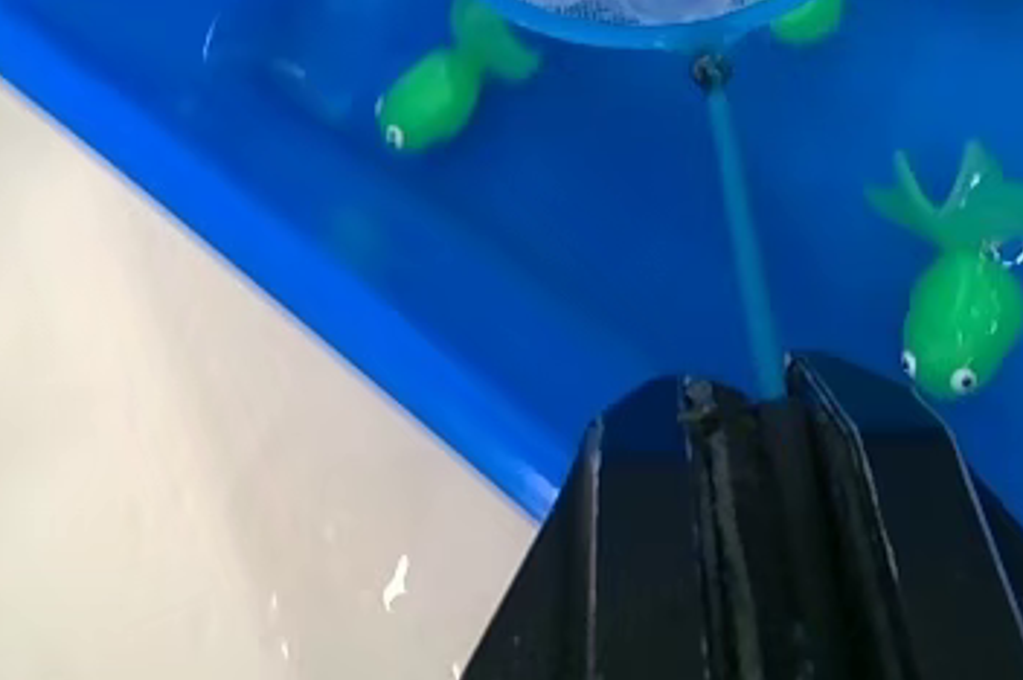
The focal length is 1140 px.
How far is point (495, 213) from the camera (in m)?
0.220
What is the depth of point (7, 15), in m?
0.197
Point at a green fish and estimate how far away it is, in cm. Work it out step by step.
Location: (963, 324)
Edge pixels: (901, 361), (990, 162)
Apparent size = √((990 − 901)² + (361 − 162)²) = 218 px
Real size ≈ 3.4 cm
Distance = focal length × real size / apparent size = 1140 × 3.4 / 218 = 17.8 cm
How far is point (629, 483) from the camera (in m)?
0.072
